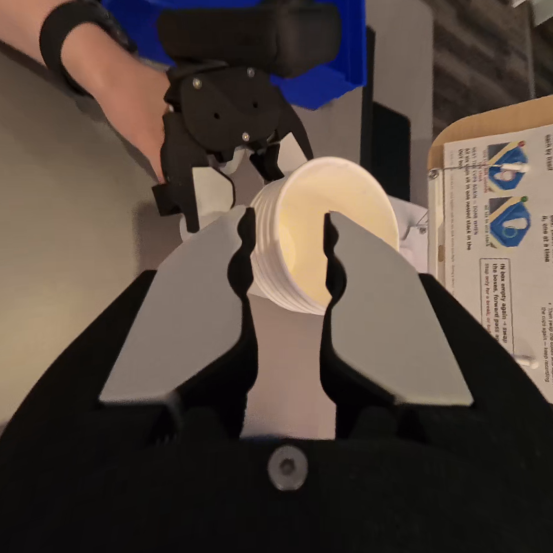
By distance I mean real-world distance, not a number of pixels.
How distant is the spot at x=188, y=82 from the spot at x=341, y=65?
32.7 centimeters
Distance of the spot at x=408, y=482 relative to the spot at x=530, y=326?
36.3 centimeters
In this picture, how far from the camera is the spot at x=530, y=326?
32.5 centimeters
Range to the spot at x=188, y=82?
18.2 centimeters
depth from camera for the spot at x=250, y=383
7.9 centimeters
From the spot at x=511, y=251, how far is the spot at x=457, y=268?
5.5 centimeters
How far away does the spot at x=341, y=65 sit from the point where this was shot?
41.6 centimeters
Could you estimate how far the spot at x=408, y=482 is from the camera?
5.0 centimeters
